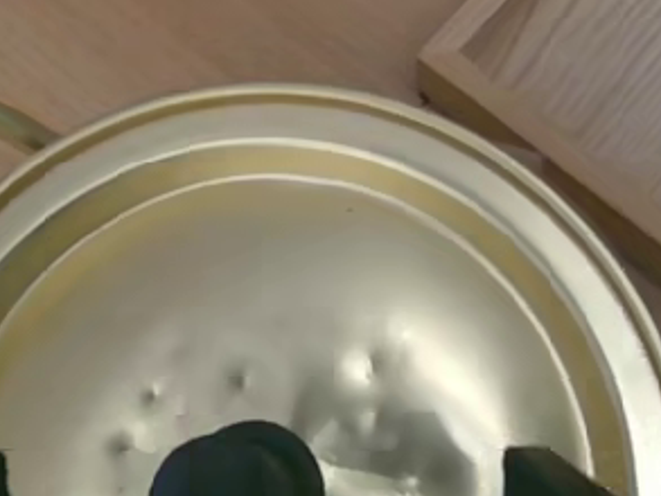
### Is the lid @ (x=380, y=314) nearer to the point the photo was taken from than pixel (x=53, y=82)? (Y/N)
Y

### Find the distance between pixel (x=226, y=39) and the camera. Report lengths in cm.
I'd say 27.5 centimeters.

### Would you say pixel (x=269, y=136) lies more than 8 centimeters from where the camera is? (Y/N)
Y

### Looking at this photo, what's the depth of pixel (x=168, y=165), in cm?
18.9 centimeters.

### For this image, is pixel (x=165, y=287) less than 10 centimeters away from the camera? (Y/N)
N

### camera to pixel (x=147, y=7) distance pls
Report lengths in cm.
Somewhere near 28.2 centimeters.

